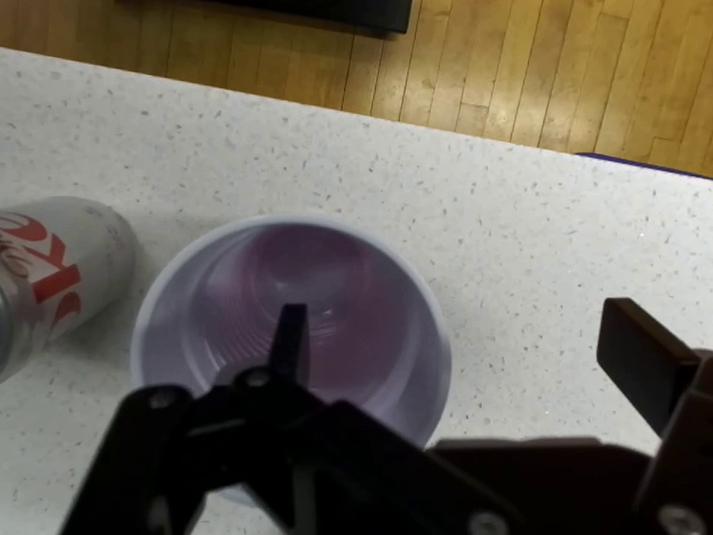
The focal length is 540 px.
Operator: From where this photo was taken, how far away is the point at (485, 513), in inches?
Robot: Its depth is about 3 in.
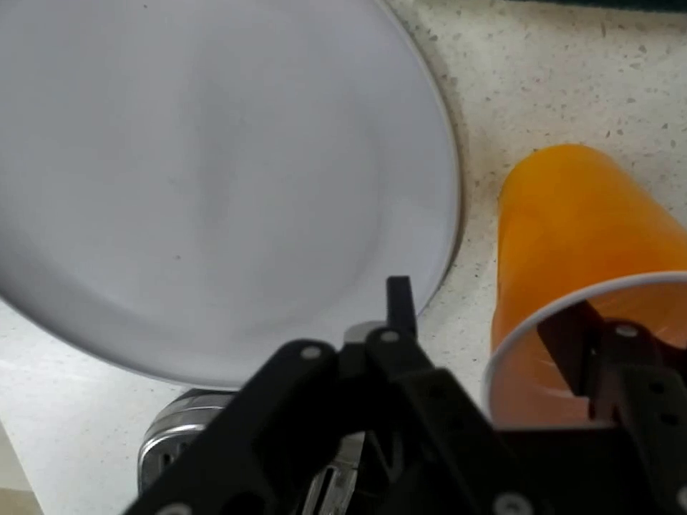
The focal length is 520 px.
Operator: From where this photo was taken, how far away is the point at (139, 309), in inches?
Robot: Its depth is about 12 in.
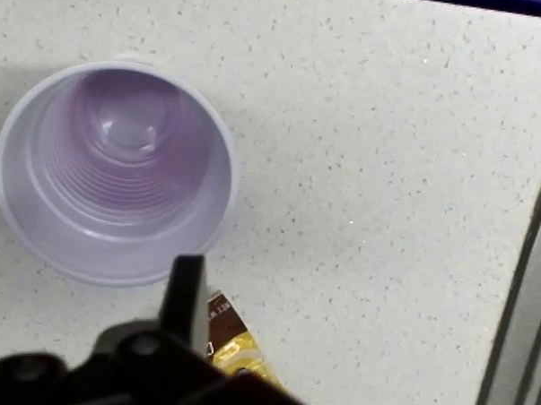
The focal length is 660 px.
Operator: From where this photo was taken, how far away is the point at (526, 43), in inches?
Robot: Its depth is about 15 in.
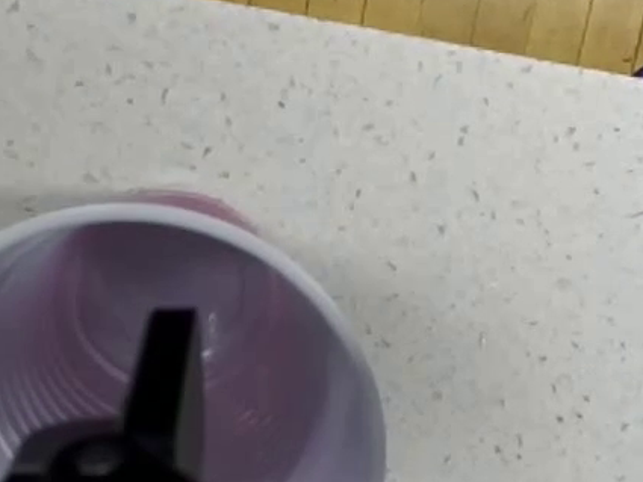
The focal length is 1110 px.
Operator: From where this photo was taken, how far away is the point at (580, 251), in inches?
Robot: Its depth is about 13 in.
